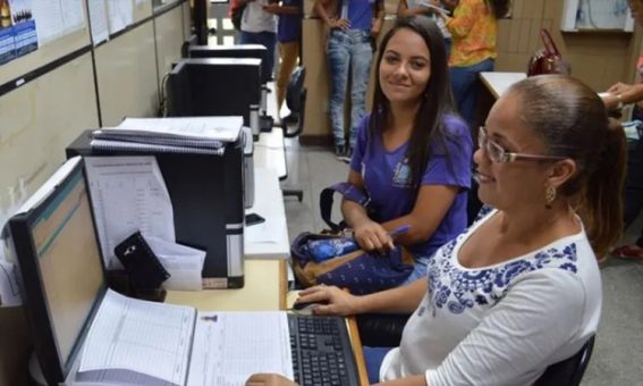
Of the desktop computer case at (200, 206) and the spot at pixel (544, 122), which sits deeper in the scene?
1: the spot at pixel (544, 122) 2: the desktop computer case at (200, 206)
2: the desktop computer case at (200, 206)
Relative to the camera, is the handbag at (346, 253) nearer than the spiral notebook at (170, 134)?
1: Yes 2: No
2: No
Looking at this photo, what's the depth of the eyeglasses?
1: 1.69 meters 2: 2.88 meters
1: 1.69 meters
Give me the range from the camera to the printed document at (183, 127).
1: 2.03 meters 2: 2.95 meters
1: 2.03 meters
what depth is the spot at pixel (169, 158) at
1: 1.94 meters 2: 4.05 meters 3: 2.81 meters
1: 1.94 meters
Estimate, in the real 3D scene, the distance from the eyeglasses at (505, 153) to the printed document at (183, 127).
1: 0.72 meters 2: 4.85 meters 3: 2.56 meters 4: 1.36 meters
1: 0.72 meters
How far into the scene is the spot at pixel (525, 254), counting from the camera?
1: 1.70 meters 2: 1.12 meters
1: 1.70 meters
